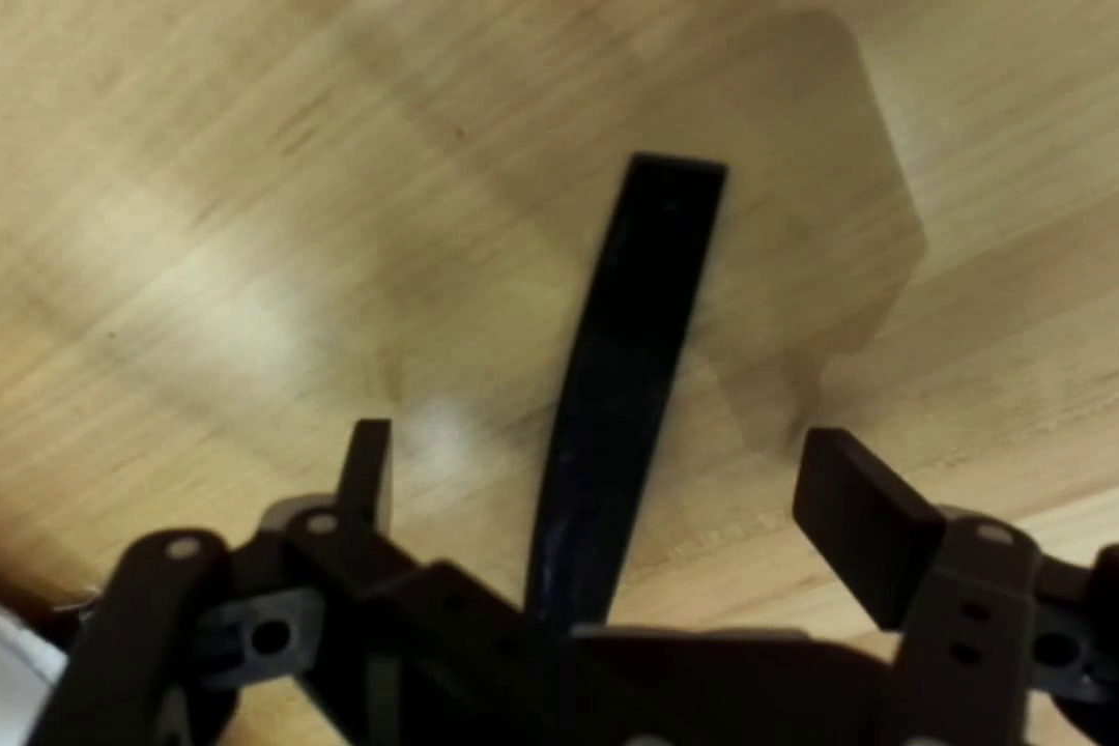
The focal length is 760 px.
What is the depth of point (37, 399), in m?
0.168
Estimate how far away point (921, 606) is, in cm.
9.1
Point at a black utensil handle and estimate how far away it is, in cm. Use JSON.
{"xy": [631, 353], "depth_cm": 15.2}
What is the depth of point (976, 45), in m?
0.115
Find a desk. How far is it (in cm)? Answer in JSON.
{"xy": [211, 208], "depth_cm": 13.8}
